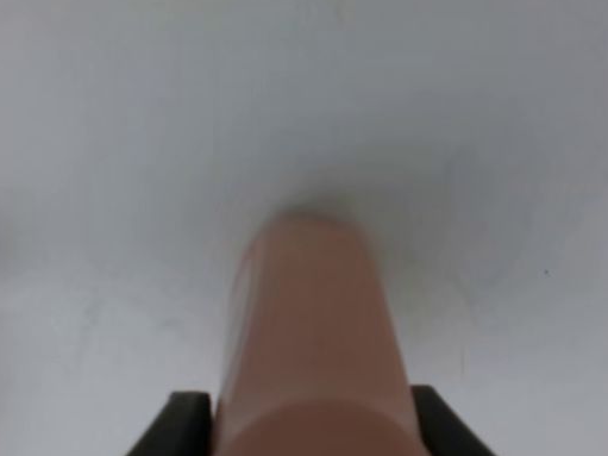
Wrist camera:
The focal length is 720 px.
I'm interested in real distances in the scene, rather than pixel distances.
From the point at (56, 357) to the point at (164, 399) it is 2.9 cm.
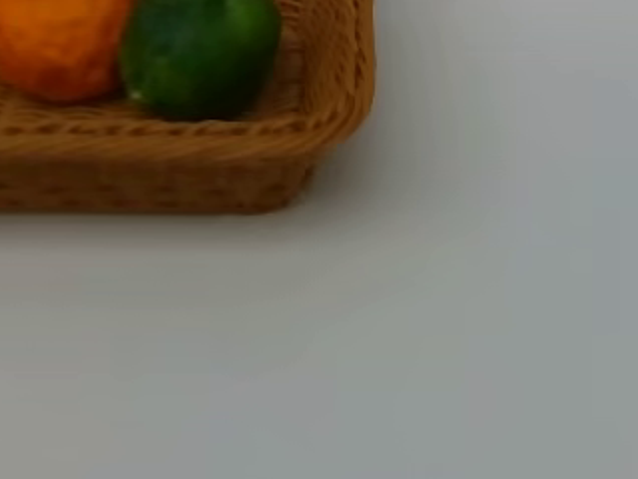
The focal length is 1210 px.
From the point at (308, 104) to the point at (106, 92) it is 9.6 cm.
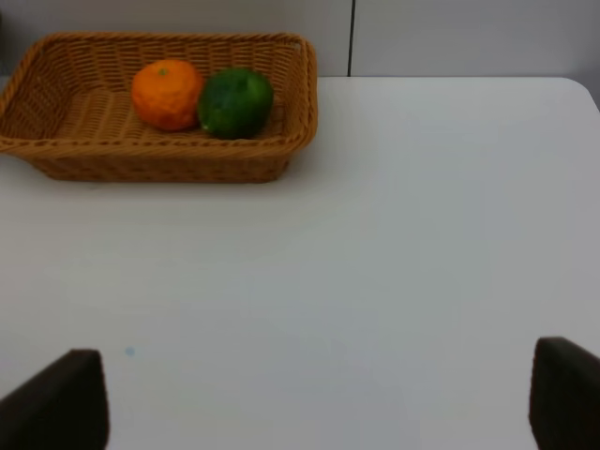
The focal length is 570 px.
From the point at (562, 310) to the point at (373, 39) it is 35.2 cm.
